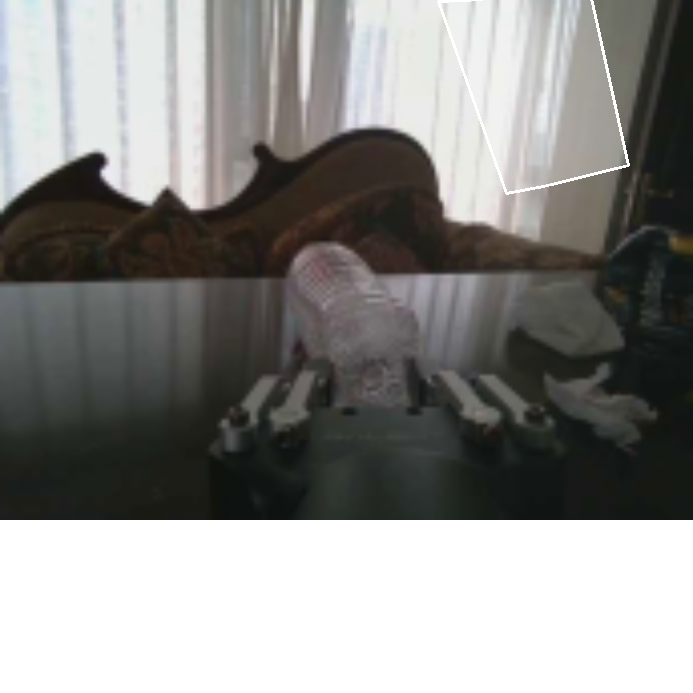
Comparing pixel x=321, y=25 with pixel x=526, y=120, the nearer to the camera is pixel x=321, y=25.
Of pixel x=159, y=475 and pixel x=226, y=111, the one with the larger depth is pixel x=226, y=111.
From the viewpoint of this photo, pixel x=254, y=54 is 2.10 m away.
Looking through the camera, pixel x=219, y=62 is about 2.05 m away.
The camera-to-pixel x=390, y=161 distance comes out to 1.76 m.
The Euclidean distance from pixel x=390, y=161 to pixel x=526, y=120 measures 1.55 m.
